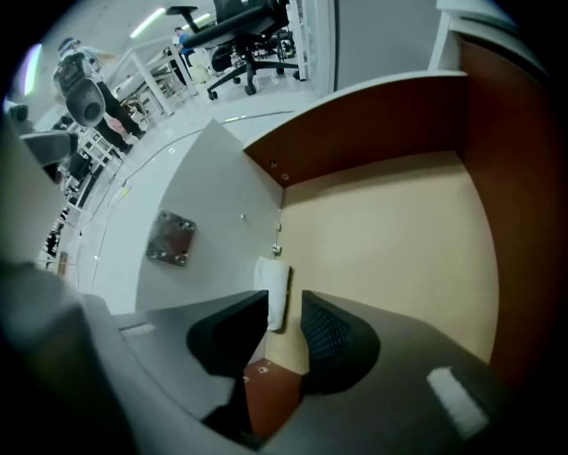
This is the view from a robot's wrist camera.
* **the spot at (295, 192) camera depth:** 21.6 centimetres
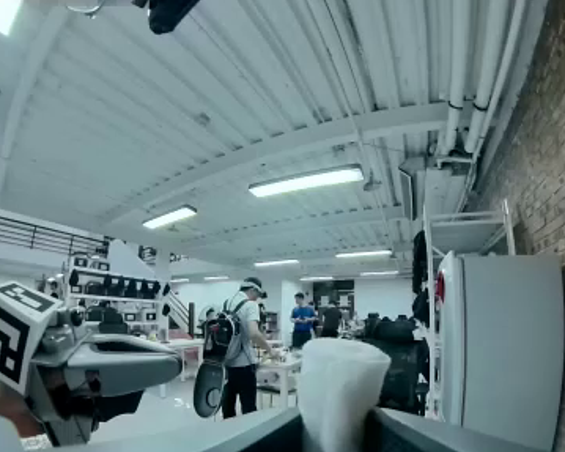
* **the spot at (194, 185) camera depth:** 290.0 centimetres
